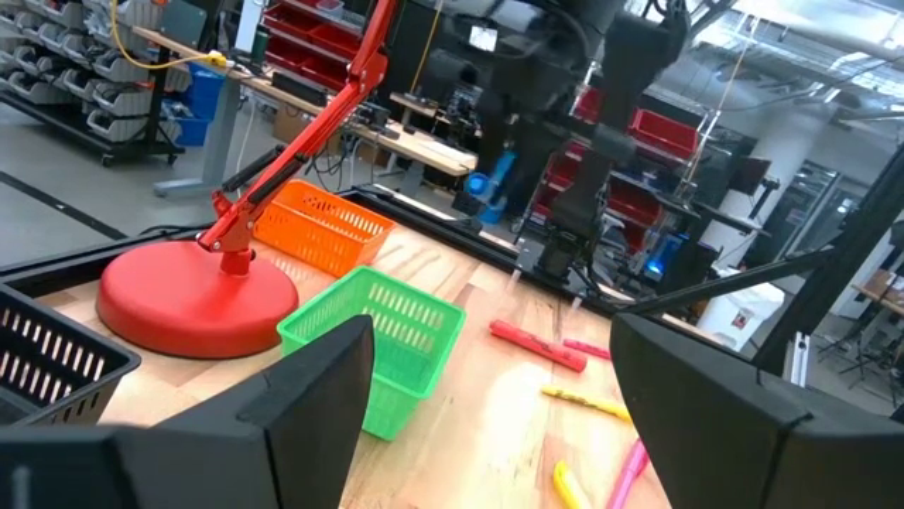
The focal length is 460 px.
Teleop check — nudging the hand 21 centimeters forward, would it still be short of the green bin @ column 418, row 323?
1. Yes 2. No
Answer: 1.
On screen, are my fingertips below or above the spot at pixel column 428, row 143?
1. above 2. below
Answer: 2.
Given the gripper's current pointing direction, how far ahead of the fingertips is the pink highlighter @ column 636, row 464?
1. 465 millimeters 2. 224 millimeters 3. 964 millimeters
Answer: 2.
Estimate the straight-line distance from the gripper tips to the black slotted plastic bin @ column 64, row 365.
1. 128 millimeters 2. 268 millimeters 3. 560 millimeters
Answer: 2.
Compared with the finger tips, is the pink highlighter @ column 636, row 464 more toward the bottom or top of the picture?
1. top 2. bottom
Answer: 2.
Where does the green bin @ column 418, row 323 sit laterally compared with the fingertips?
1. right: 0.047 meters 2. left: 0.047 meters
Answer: 2.
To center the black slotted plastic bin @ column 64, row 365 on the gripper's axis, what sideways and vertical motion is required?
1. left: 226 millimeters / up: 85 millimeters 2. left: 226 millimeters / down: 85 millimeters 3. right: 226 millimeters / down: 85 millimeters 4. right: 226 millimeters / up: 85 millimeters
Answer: 2.
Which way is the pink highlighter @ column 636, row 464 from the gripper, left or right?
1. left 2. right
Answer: 2.
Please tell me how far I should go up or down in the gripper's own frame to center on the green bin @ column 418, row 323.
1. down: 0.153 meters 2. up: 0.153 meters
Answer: 1.
